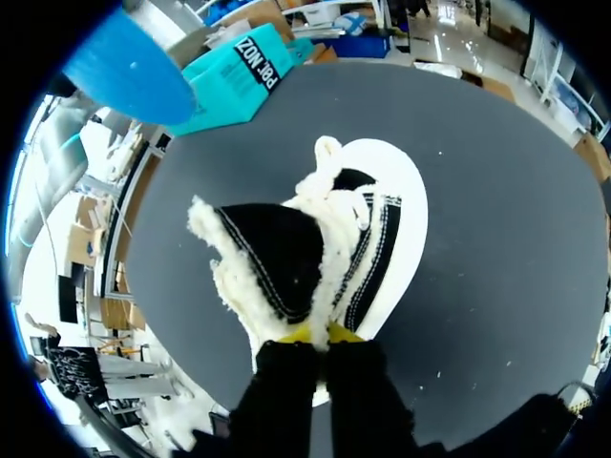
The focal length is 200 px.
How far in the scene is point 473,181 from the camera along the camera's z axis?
0.18 m

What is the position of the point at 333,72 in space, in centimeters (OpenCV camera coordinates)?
(3.0, -34.5, 29.4)

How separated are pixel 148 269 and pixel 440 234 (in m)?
0.55

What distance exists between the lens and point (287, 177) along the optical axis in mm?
256

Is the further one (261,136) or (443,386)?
(261,136)

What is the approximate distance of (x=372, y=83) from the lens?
258 millimetres

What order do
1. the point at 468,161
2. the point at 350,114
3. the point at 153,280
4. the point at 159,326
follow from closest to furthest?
the point at 468,161 → the point at 350,114 → the point at 159,326 → the point at 153,280

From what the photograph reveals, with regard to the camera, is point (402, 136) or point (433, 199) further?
point (402, 136)

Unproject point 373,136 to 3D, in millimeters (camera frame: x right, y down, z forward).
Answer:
(72, -142, 231)

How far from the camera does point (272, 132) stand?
0.951 feet

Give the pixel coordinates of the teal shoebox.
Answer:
(233,76)

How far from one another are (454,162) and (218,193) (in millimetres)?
352

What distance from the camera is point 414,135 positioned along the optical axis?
0.21 metres

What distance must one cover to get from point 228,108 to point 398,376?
0.48m

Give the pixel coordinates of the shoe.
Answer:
(315,247)

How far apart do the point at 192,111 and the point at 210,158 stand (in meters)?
0.14

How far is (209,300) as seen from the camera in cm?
25.4

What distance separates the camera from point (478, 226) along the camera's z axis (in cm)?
16.9

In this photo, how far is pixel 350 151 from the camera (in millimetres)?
224
